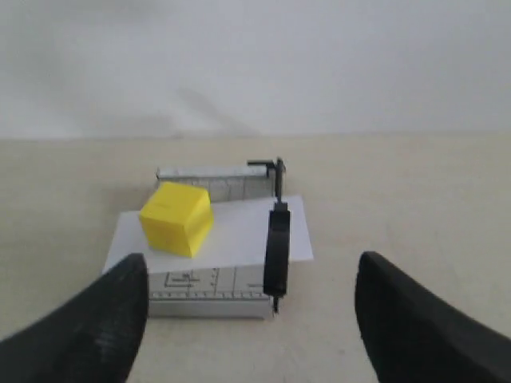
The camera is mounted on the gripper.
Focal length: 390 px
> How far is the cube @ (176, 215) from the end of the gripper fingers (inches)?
13.3 inches
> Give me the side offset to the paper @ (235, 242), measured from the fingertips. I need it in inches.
left 0.8 inches
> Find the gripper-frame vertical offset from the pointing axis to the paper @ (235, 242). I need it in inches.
down 7.0 inches
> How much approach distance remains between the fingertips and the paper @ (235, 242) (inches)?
12.8 inches
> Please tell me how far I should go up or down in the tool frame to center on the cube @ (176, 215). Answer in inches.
down 5.0 inches
